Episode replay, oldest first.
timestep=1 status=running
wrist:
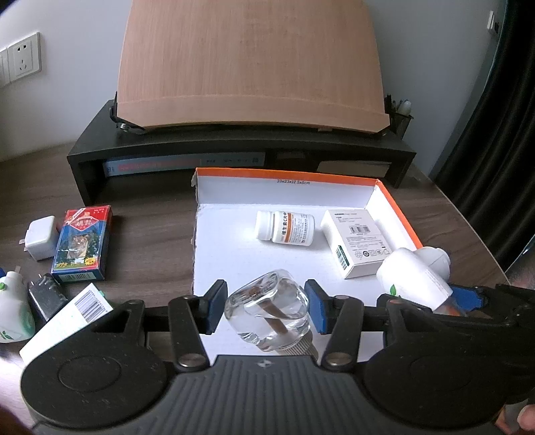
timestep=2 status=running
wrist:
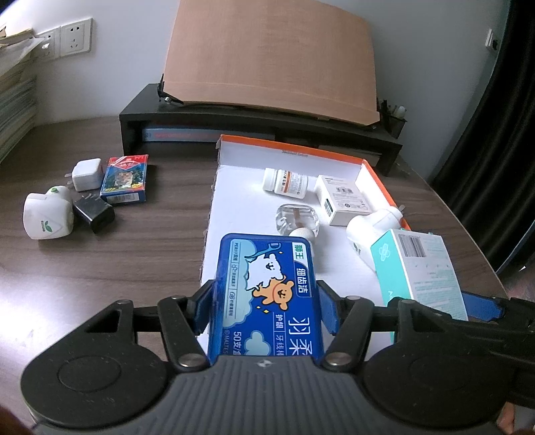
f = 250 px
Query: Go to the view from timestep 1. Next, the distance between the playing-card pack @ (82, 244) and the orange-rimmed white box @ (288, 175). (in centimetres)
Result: 23.0 cm
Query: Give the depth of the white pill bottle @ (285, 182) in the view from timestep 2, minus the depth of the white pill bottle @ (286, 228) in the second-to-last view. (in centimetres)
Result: 7.0 cm
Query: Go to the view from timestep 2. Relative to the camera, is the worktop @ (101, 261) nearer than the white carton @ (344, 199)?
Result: Yep
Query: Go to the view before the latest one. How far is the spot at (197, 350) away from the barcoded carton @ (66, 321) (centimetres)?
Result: 14.8 cm
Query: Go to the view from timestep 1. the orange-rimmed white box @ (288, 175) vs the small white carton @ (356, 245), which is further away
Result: The orange-rimmed white box
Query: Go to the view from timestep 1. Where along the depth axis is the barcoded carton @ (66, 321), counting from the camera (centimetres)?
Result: 13.2 cm
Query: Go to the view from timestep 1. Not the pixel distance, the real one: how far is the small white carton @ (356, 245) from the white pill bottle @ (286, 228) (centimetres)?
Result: 7.2 cm
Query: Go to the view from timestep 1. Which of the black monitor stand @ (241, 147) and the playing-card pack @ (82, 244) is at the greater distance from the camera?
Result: The black monitor stand
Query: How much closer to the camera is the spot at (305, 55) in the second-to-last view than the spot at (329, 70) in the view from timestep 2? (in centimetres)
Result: 8.9 cm
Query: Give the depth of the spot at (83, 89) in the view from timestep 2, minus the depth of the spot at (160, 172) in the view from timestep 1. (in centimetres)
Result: 6.8 cm
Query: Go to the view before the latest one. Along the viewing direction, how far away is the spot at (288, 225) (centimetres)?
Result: 23.5 cm
